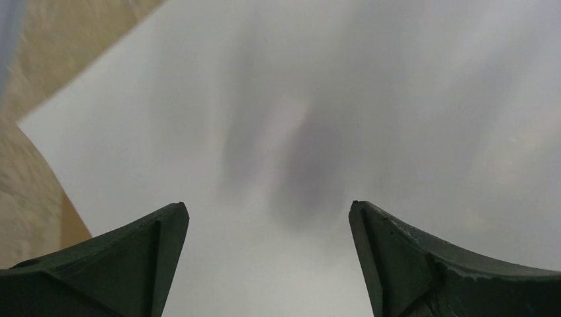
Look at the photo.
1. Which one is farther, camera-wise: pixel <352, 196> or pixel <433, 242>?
pixel <352, 196>
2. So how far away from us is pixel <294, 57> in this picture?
17.4 cm
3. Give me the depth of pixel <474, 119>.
15.7 cm
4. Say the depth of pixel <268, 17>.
17.3 cm
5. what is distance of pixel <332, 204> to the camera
18.9 cm
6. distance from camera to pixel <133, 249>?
9.7 cm
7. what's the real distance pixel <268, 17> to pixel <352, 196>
12.4 cm
